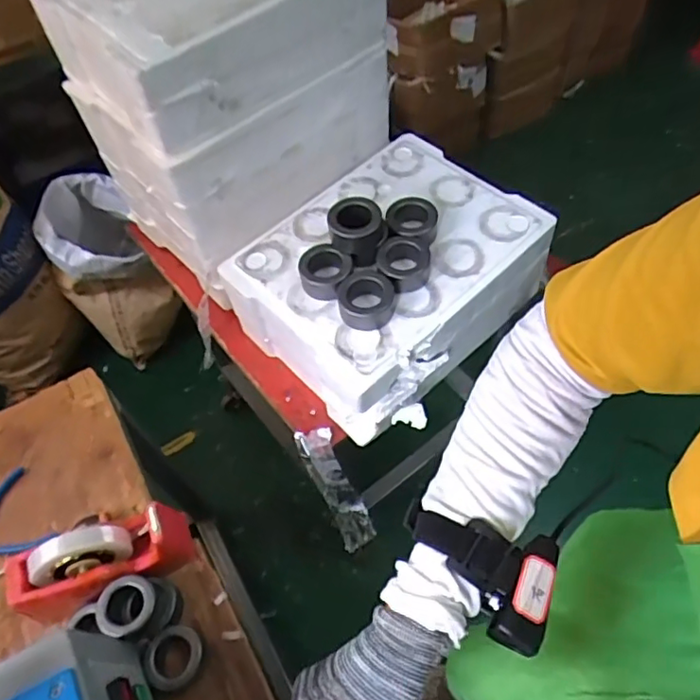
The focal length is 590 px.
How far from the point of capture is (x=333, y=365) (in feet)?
2.31

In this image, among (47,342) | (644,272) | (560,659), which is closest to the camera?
(644,272)

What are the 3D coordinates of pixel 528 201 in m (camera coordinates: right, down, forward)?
(0.241, -0.200, 0.792)

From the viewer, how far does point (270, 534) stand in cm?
140.0

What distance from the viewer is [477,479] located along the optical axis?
0.37 m

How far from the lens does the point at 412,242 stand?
737mm

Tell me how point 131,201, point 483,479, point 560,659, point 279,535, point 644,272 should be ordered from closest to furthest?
point 644,272 < point 483,479 < point 560,659 < point 131,201 < point 279,535

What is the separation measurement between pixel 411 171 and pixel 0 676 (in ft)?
2.50

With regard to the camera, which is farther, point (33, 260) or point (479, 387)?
point (33, 260)

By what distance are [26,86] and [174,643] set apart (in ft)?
5.62

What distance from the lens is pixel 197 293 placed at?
987mm

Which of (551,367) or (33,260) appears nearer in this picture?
(551,367)

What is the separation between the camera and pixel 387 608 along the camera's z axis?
34.9 cm

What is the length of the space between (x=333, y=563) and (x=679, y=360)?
123.3cm

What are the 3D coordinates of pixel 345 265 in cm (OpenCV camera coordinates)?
(-0.5, -10.5, 72.5)

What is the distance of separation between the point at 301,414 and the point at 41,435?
40.7 centimetres

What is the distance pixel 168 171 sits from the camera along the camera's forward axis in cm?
71.6

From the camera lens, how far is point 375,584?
1.40m

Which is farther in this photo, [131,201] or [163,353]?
[163,353]

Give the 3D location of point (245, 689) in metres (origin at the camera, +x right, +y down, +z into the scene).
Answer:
(-0.124, 0.402, 0.694)

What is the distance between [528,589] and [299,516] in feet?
3.59

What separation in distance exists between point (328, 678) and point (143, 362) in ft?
4.80

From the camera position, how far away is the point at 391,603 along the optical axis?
35.0cm
